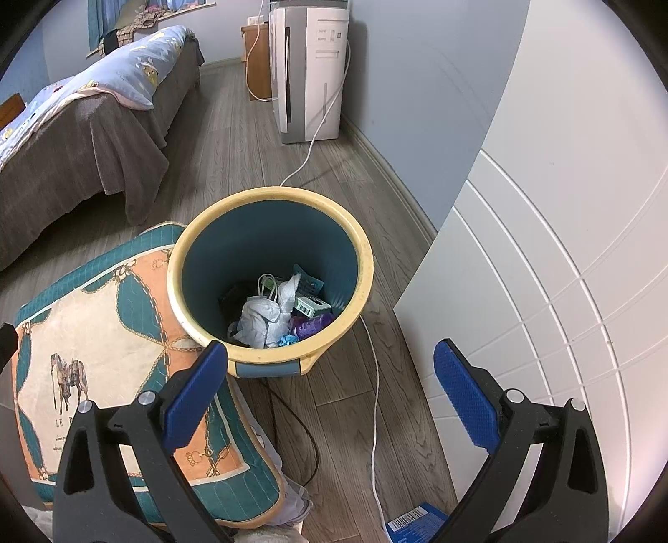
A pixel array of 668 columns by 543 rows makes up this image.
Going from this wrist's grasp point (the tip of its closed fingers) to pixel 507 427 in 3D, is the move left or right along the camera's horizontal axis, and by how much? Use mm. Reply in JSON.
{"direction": "right", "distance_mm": 50}

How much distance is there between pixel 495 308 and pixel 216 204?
39.2 cm

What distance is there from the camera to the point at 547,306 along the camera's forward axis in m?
0.175

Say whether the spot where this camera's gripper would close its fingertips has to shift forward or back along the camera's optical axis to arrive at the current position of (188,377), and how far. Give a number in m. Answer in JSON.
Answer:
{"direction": "back", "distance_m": 0.052}

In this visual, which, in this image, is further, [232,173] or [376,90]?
[232,173]

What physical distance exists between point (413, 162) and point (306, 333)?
1.679 ft

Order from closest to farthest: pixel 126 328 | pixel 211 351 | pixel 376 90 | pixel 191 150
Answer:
1. pixel 211 351
2. pixel 126 328
3. pixel 376 90
4. pixel 191 150

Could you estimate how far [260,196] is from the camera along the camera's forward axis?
360mm

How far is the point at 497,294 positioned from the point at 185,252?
38.3 centimetres

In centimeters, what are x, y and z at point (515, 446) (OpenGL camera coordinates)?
(4.8, -4.5, -4.2)

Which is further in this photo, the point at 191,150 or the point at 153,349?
the point at 191,150

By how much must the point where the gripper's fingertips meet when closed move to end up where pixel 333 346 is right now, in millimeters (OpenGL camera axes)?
(5, -112, -381)

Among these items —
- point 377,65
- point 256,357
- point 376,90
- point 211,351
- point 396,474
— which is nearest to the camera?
point 211,351

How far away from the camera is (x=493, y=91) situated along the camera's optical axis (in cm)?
28.7

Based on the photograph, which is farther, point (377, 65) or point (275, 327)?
point (377, 65)

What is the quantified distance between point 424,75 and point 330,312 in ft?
1.882

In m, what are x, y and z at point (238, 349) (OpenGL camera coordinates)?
(-0.091, -0.075, -0.234)

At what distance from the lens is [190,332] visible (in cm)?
23.7

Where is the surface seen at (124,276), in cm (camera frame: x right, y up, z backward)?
(-31.3, -0.5, -29.7)

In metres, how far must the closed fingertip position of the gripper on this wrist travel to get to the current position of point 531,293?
0.207

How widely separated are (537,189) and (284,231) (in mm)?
358

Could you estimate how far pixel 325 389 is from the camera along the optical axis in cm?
46.1

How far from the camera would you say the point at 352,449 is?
0.401 metres

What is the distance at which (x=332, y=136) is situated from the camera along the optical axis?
36.72 inches

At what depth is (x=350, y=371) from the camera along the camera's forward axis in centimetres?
48.4

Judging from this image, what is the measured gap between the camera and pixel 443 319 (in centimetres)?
36.0

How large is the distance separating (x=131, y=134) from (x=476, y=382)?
924mm
